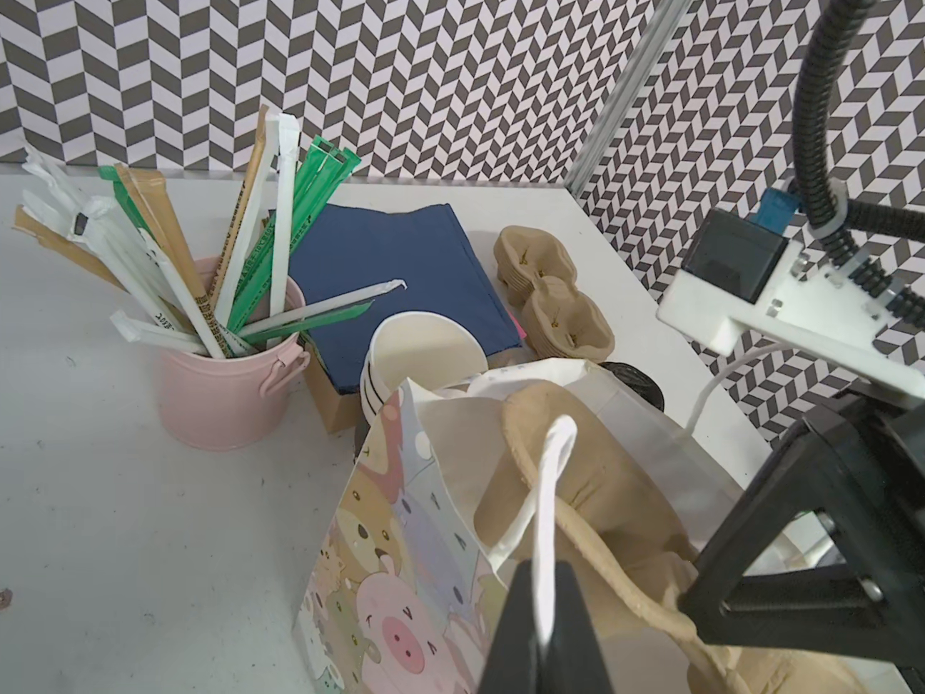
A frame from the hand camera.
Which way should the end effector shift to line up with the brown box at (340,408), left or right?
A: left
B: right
A
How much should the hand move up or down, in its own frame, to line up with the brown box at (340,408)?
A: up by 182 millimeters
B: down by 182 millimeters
B
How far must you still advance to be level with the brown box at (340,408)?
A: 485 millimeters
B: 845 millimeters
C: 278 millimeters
C
